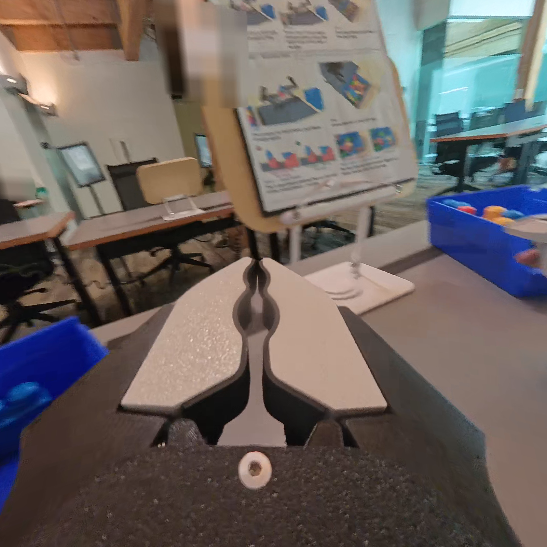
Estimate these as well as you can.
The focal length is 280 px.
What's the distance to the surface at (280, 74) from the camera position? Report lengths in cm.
Looks like 39.5 centimeters.
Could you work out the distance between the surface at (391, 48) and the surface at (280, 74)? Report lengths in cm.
I'd say 651.3 centimeters.
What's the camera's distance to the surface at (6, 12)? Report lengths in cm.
It's roughly 389.3 centimeters from the lens.
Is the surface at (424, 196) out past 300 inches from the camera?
no
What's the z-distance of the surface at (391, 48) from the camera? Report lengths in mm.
Somewhere near 5235 millimeters.
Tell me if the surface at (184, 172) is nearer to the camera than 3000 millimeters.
yes
